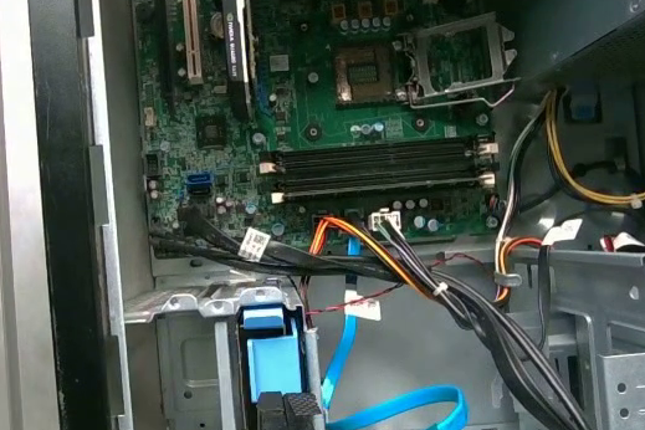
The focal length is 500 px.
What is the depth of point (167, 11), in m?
0.352
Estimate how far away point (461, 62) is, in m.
0.340
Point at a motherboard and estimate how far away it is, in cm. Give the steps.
Location: (323, 64)
Endpoints: (141, 83), (511, 83)
Apparent size = 511 − 141 = 370 px
True size ≈ 25.2 cm
Distance from the camera = focal length × true size / apparent size = 500 × 25.2 / 370 = 34.1 cm
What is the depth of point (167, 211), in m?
0.352
